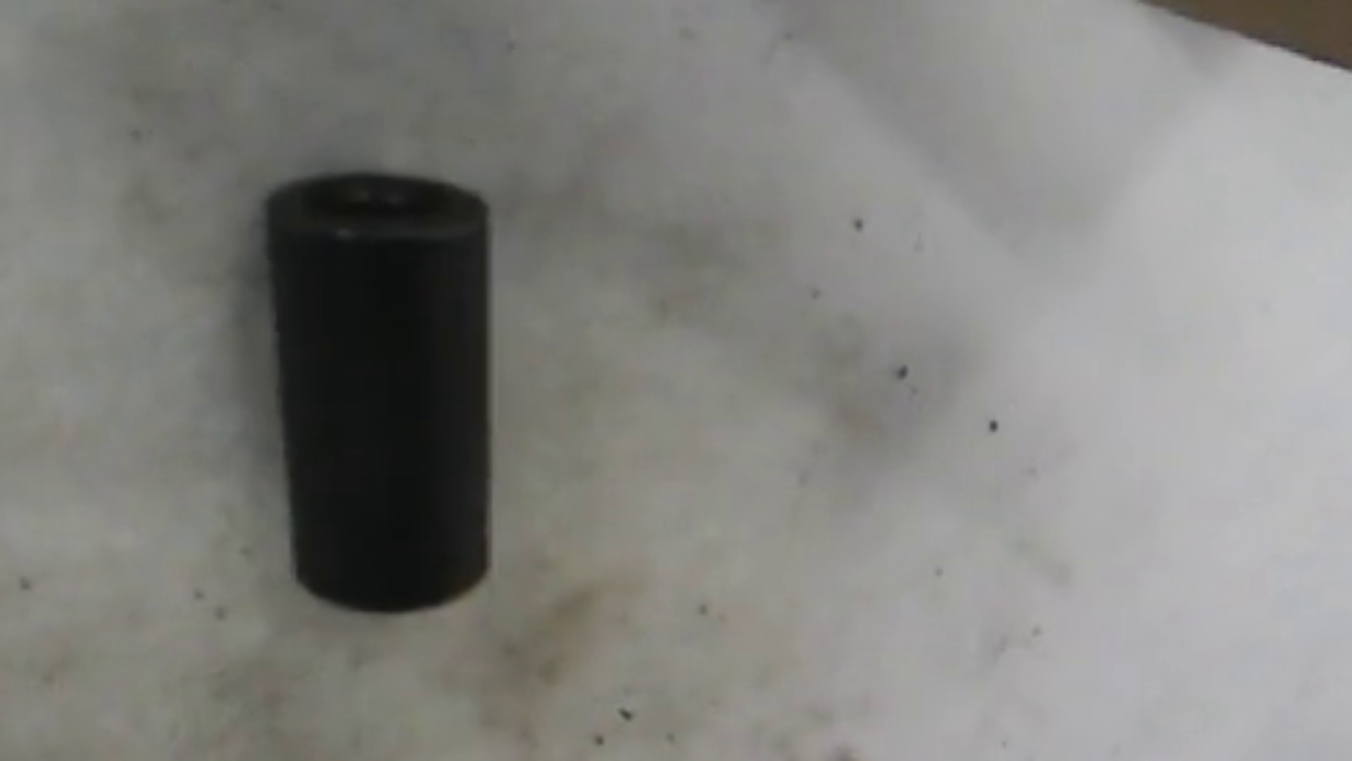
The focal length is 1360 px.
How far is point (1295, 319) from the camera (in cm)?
19.4
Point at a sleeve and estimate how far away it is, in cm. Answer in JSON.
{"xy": [374, 391], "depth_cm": 11.1}
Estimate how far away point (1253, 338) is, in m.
0.191
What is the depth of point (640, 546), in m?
0.152
